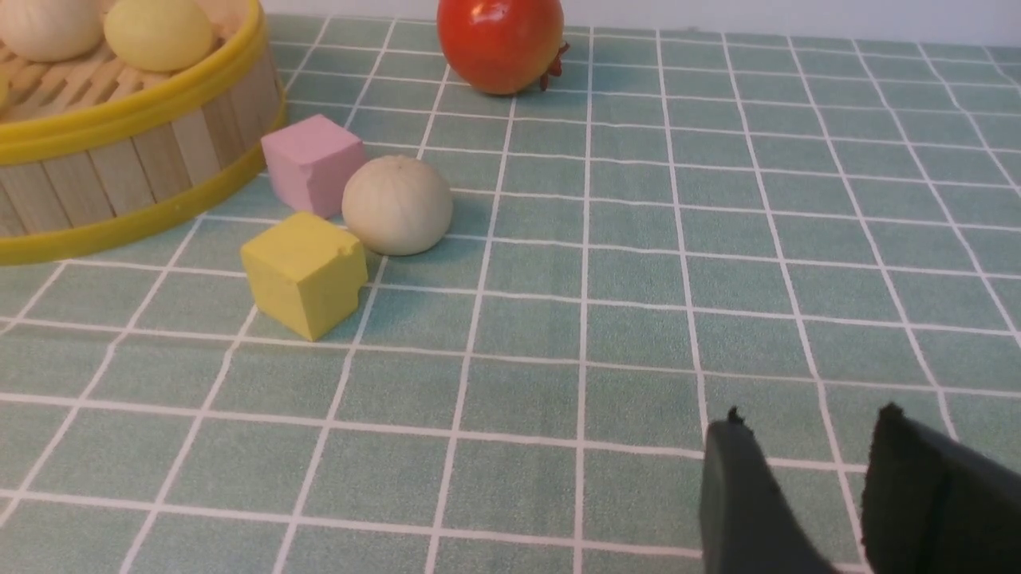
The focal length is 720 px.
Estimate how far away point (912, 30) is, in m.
0.545
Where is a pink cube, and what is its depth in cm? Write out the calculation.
Position in the image: (313, 152)
Opposite edges: (286, 203), (329, 119)
Apparent span = √((329 − 286)² + (203 − 119)²) = 94 px
True span ≈ 4.9 cm
Depth = focal length × true span ÷ apparent span = 720 × 4.9 ÷ 94 = 37.5 cm
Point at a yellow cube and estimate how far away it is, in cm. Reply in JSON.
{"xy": [303, 257], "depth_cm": 29.6}
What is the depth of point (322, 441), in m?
0.274
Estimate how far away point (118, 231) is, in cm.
34.8
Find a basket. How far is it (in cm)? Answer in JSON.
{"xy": [129, 144], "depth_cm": 33.0}
